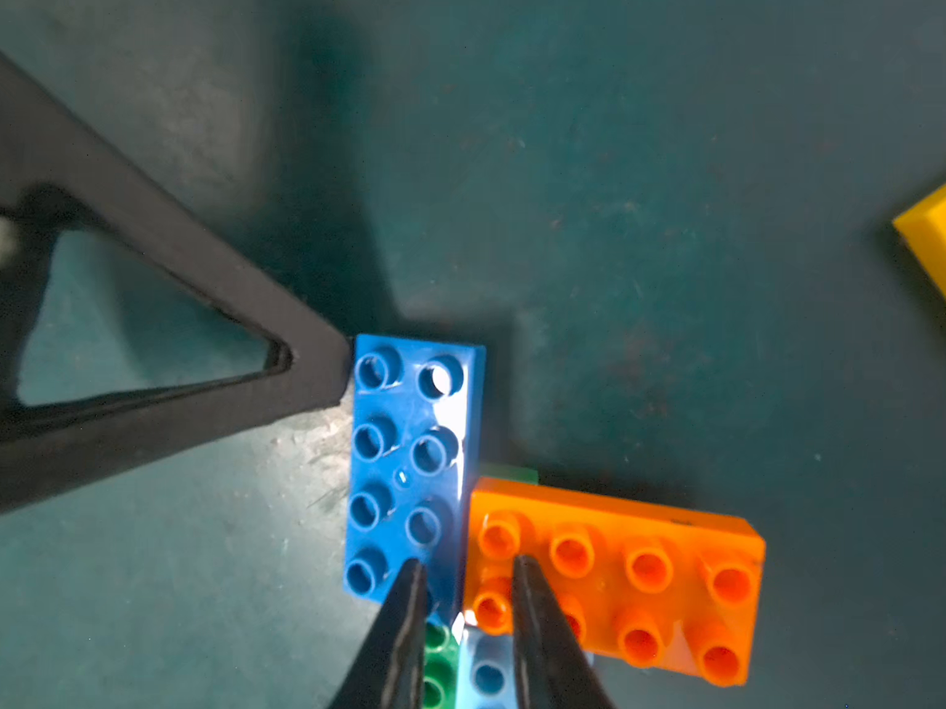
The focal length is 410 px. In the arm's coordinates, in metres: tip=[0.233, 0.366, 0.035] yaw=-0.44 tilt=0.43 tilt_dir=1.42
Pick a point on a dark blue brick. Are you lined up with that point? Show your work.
Dark blue brick: pixel (409, 458)
Going straight down, the gripper lands at: (455, 583)
Gap right in the picture ≈ -0.011 m
Gap up in the picture ≈ 0.027 m
Picture right, in the arm's axes = (cos(yaw), sin(yaw)) = (cos(-0.44), sin(-0.44)) = (0.905, -0.426)
Picture up, in the arm's axes = (-sin(yaw), cos(yaw)) = (0.426, 0.905)
Move = gap right × picture right + gap up × picture up = -0.011 × (0.905, -0.426) + 0.027 × (0.426, 0.905) = (0.002, 0.029) m
Goal = tip + move = (0.233, 0.366) + (0.002, 0.029) = (0.235, 0.395) m
Length of the move = √(0.002² + 0.029²) = 0.029 m
Lined up (within 0.02 m)? 0.029 ≥ 0.02, so no
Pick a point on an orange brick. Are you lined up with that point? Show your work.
Orange brick: pixel (626, 592)
Going straight down, the gripper lands at: (455, 583)
Gap right in the picture ≈ 0.038 m
Gap up in the picture ≈ 0.001 m
Picture right, in the arm's axes = (cos(yaw), sin(yaw)) = (cos(-0.44), sin(-0.44)) = (0.905, -0.426)
Picture up, in the arm's axes = (-sin(yaw), cos(yaw)) = (0.426, 0.905)
Move = gap right × picture right + gap up × picture up = 0.038 × (0.905, -0.426) + 0.001 × (0.426, 0.905) = (0.035, -0.015) m
Goal = tip + move = (0.233, 0.366) + (0.035, -0.015) = (0.268, 0.351) m
Length of the move = √(0.035² + (-0.015)²) = 0.038 m
Lined up (within 0.02 m)? 0.038 ≥ 0.02, so no
